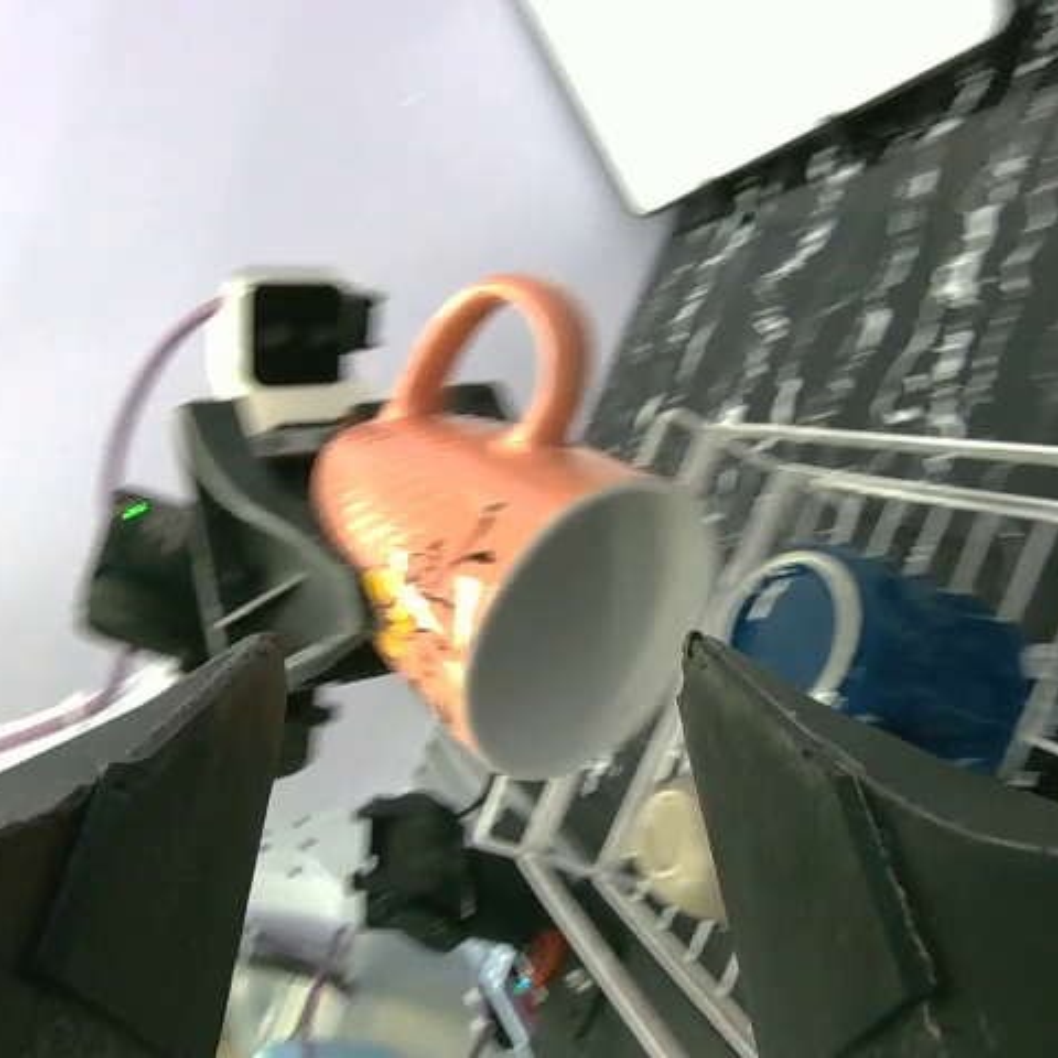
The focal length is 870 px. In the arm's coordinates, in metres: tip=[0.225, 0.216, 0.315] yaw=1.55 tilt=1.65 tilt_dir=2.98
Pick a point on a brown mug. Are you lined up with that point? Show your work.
Brown mug: pixel (534, 571)
Spot straight below the gripper: right of the image
Error right in the image ≈ -0.007 m
Error up in the image ≈ 0.035 m
Image right, in the arm's axes = (cos(yaw), sin(yaw)) = (cos(1.55), sin(1.55)) = (0.021, 1.000)
Image up, in the arm's axes = (-sin(yaw), cos(yaw)) = (-1.000, 0.021)
Move = error right × image right + error up × image up = -0.007 × (0.021, 1.000) + 0.035 × (-1.000, 0.021) = (-0.035, -0.006) m
Target = tip + move = (0.225, 0.216) + (-0.035, -0.006) = (0.190, 0.210) m
Distance to move = √((-0.035)² + (-0.006)²) = 0.036 m
Lined up (within 0.02 m)? 0.036 ≥ 0.02, so no
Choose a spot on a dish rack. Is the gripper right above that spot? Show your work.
Dish rack: pixel (959, 530)
Spot straight below the gripper: right of the image
Error right in the image ≈ -0.020 m
Error up in the image ≈ 0.227 m
Image right, in the arm's axes = (cos(yaw), sin(yaw)) = (cos(1.55), sin(1.55)) = (0.021, 1.000)
Image up, in the arm's axes = (-sin(yaw), cos(yaw)) = (-1.000, 0.021)
Move = error right × image right + error up × image up = -0.020 × (0.021, 1.000) + 0.227 × (-1.000, 0.021) = (-0.227, -0.015) m
Target = tip + move = (0.225, 0.216) + (-0.227, -0.015) = (-0.002, 0.201) m
Distance to move = √((-0.227)² + (-0.015)²) = 0.227 m
Lined up (within 0.02 m)? 0.227 ≥ 0.02, so no
